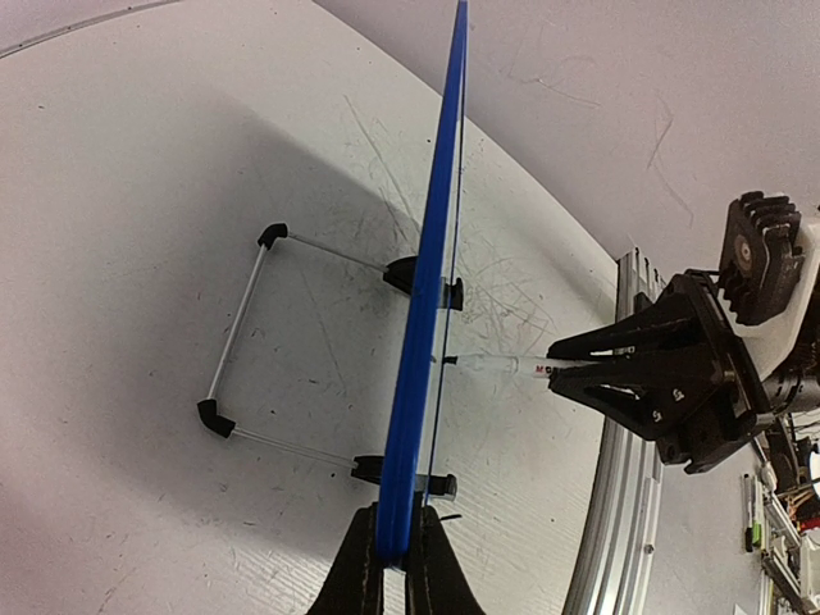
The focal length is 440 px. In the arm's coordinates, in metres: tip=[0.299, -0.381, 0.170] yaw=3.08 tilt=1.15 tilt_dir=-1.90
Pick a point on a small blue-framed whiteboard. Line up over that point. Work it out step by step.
Small blue-framed whiteboard: pixel (417, 397)
Where the gripper would land: (251, 542)
Error right in the picture: about -0.015 m (as if seen from straight overhead; perspective puts the point's pixel right of the landing spot)
Error up in the picture: about 0.017 m
Picture right, in the arm's axes = (cos(yaw), sin(yaw)) = (cos(3.08), sin(3.08)) = (-0.998, 0.062)
Picture up, in the arm's axes = (-sin(yaw), cos(yaw)) = (-0.062, -0.998)
Move = error right * picture right + error up * picture up = -0.015 * (-0.998, 0.062) + 0.017 * (-0.062, -0.998) = (0.014, -0.018) m
Target = tip + move = (0.299, -0.381) + (0.014, -0.018) = (0.313, -0.399) m
Length of the move = sqrt(0.014^2 + (-0.018)^2) = 0.023 m
Already lined up (within 0.02 m)? 0.023 >= 0.02, so no
